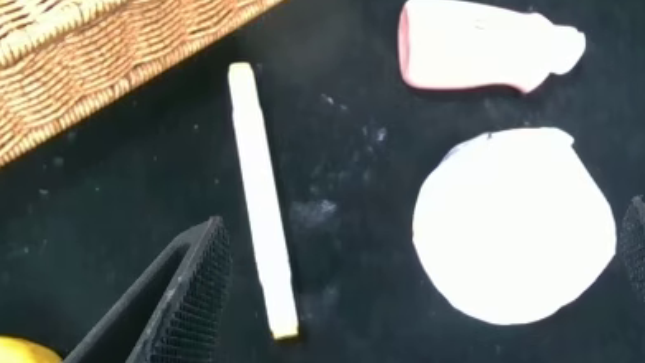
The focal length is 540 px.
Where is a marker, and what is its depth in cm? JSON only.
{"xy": [261, 198], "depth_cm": 27.5}
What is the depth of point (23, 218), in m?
0.260
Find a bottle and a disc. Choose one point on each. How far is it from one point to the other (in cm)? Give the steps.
Bottle: pixel (484, 45), depth: about 31.2 cm
Disc: pixel (512, 231), depth: about 27.3 cm
Gap across the image: about 11.0 cm
Depth gap = 31.2 - 27.3 = 3.9 cm
Total distance = sqrt(gap across the image^2 + depth gap^2) = sqrt(11.0^2 + 3.9^2) = 11.7 cm
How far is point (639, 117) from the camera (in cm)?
35.3
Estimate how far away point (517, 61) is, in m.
0.317
